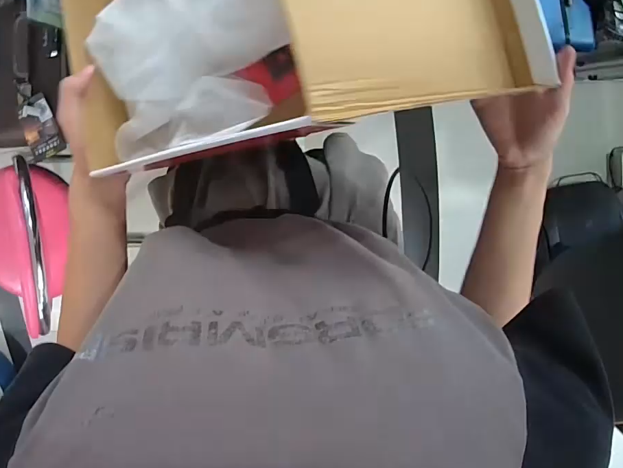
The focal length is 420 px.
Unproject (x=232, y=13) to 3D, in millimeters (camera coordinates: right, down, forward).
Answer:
(-56, -175, 302)

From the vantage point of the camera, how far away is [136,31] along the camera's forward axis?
1.005 feet

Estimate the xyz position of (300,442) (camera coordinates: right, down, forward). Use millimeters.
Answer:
(1, 98, 184)

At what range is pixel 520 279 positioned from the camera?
1.382ft

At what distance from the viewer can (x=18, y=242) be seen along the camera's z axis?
0.675 metres

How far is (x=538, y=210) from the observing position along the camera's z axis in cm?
40.0

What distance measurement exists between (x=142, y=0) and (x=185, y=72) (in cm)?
7.4

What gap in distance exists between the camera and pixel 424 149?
1.587 metres

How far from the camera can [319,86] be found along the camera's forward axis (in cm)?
24.8

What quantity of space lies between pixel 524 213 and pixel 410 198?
1280mm

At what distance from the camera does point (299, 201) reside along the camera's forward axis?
471mm

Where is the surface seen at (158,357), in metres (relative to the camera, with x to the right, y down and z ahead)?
(-0.086, 0.075, 0.232)

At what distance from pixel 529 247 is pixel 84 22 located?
50.2 centimetres

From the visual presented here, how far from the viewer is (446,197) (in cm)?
166.3

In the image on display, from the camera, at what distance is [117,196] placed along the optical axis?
14.81 inches
